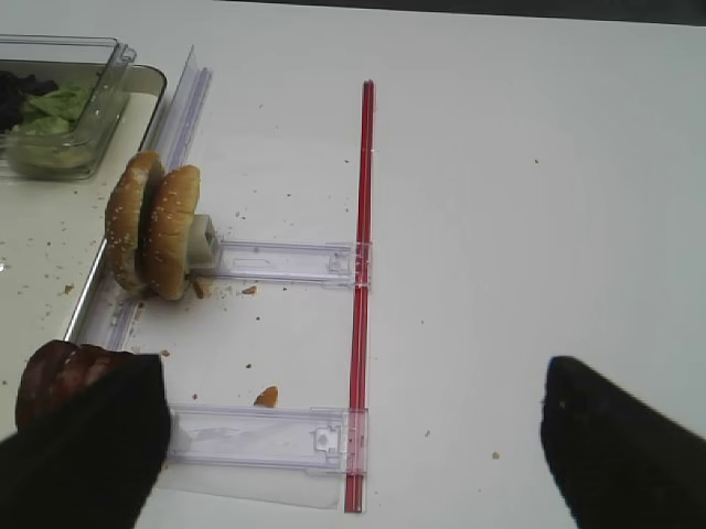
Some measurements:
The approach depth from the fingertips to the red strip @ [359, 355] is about 22 cm.
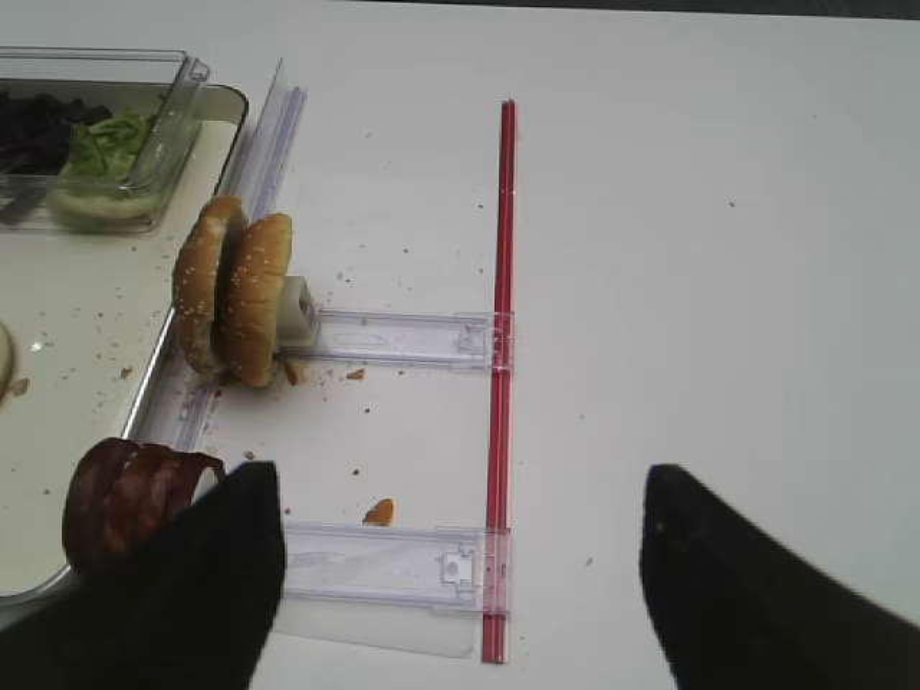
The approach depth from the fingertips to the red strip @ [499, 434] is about 23 cm.
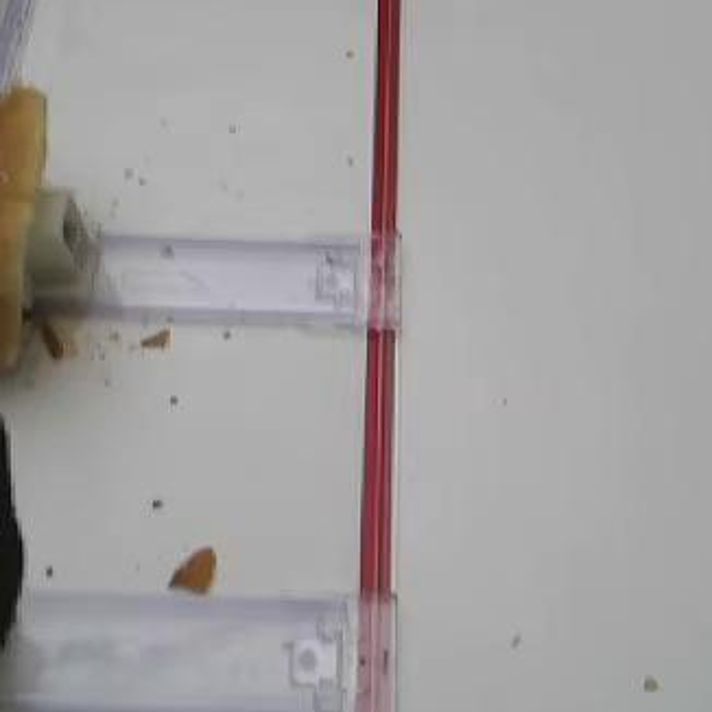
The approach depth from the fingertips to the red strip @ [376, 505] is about 20 cm.
